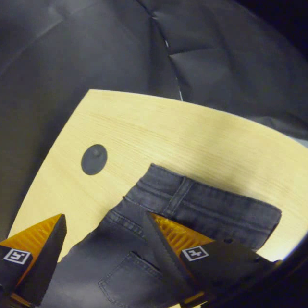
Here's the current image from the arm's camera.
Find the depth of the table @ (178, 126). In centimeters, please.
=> About 20 centimeters from the camera.
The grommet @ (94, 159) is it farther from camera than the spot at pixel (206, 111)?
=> Yes.
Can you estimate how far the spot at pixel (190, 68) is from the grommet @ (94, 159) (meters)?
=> Roughly 0.68 meters.
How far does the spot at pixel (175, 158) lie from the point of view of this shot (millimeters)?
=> Roughly 184 millimeters from the viewpoint.
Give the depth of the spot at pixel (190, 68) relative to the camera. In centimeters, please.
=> Roughly 62 centimeters from the viewpoint.
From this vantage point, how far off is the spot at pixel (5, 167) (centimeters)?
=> About 23 centimeters from the camera.
